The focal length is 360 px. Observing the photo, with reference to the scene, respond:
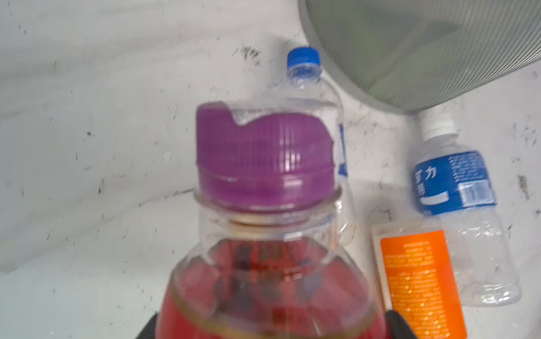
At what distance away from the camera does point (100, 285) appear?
25.8 centimetres

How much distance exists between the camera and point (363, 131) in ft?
1.19

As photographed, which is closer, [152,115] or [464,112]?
[152,115]

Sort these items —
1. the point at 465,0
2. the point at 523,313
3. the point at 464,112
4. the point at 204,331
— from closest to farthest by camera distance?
the point at 204,331 → the point at 465,0 → the point at 523,313 → the point at 464,112

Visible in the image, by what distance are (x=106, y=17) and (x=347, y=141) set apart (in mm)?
243

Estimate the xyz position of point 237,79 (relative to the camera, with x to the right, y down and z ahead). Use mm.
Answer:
(-31, -79, 328)

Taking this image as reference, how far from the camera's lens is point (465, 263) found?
0.31m

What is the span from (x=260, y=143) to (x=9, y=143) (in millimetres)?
260

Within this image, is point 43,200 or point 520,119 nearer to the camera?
point 43,200

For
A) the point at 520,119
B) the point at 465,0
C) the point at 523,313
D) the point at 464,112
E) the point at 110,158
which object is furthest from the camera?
the point at 520,119

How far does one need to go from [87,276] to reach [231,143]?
0.23m

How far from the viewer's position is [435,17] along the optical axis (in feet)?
0.82

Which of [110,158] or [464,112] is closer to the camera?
[110,158]

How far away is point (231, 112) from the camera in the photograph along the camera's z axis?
2.84 inches

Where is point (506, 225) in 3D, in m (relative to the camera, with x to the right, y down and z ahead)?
(0.263, 0.057, 0.401)

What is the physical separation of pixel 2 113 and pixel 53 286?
12.0cm

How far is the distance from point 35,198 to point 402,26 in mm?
294

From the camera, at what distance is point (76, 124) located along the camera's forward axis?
273mm

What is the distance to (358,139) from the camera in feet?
1.18

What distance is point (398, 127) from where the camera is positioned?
0.38m

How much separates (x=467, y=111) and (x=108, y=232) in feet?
1.33

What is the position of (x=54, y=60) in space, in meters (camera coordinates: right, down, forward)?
(-0.169, -0.081, 0.277)

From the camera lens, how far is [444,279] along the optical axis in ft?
0.92
